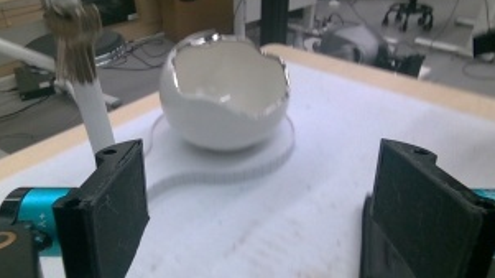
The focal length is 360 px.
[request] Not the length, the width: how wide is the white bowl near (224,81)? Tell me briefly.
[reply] The white bowl near (224,81): about 4.9 inches.
